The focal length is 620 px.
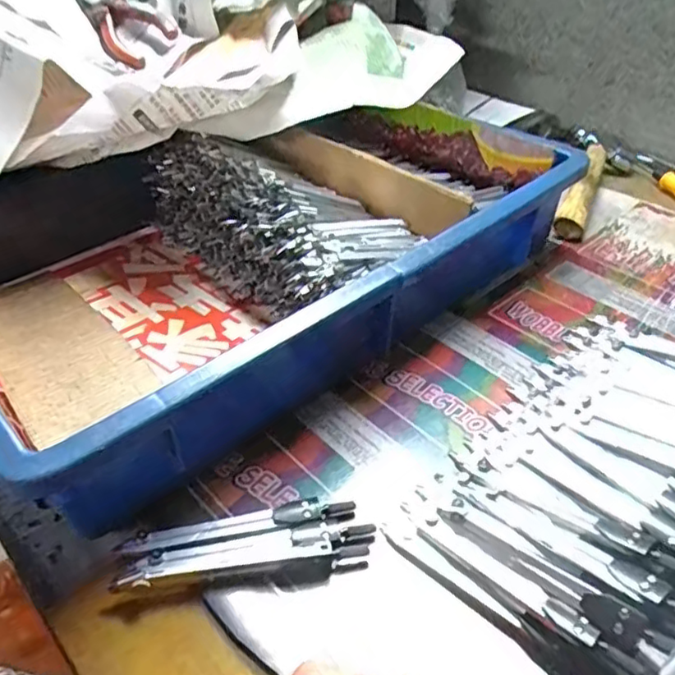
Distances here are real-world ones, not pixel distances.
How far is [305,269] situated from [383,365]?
0.08 meters

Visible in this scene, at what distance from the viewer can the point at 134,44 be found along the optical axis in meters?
0.55

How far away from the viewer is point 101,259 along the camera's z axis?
19.50 inches

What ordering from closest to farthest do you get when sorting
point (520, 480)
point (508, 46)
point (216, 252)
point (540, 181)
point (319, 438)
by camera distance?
point (520, 480), point (319, 438), point (540, 181), point (216, 252), point (508, 46)

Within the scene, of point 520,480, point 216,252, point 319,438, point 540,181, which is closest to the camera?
point 520,480

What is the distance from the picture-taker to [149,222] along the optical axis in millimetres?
519

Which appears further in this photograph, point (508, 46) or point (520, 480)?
point (508, 46)

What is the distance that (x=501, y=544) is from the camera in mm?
279

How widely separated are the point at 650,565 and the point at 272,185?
305 mm

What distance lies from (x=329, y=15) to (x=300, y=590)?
0.53 m

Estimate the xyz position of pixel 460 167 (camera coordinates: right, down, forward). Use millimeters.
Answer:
(105, -146, 528)

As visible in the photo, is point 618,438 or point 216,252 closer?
point 618,438

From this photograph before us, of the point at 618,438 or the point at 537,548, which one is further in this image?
the point at 618,438

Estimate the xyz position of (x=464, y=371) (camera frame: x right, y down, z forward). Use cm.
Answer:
(8.1, 2.2, 39.2)

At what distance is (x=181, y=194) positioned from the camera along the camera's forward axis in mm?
491

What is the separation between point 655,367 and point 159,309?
328 mm

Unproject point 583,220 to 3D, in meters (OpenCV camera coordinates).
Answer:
(0.200, -0.095, 0.500)

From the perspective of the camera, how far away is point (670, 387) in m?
0.33

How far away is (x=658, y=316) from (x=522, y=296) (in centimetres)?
9.2

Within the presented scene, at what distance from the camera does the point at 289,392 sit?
34.8 centimetres

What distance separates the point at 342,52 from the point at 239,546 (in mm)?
396

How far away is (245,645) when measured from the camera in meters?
0.26

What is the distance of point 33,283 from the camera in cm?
47.3
